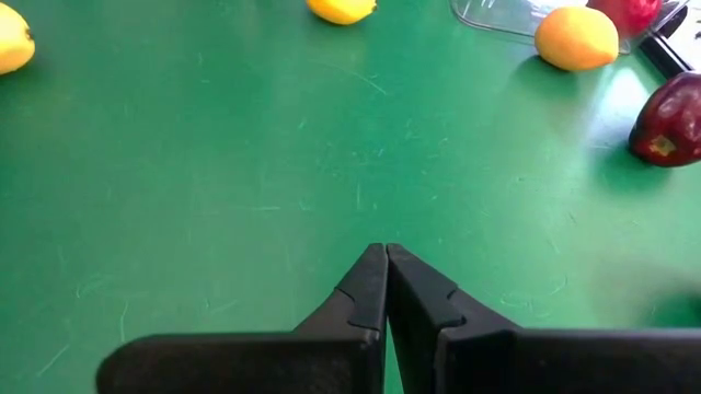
Relative to where the gripper currently aims, the yellow plastic lemon near (15, 36) lies 22.9 centimetres left and 7.3 centimetres up.
Expressed in the hand's own frame, the displacement to the dark red apple near (665, 135) is 23.7 centimetres right, 0.3 centimetres up and 18.7 centimetres forward.
Measured from the camera, the yellow plastic lemon near (15, 36) is 22.3 centimetres away.
